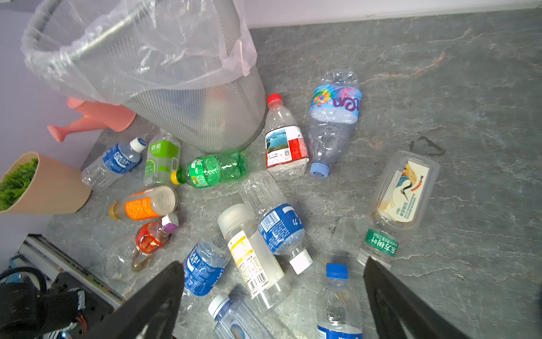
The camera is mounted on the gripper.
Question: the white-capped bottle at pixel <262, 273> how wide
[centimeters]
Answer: 5.4

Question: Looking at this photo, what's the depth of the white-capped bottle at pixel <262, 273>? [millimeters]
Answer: 276

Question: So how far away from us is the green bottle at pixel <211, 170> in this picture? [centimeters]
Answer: 36.7

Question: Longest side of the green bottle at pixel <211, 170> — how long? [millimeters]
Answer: 162

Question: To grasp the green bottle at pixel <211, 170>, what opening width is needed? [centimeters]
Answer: 5.7

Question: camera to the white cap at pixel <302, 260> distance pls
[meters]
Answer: 0.280

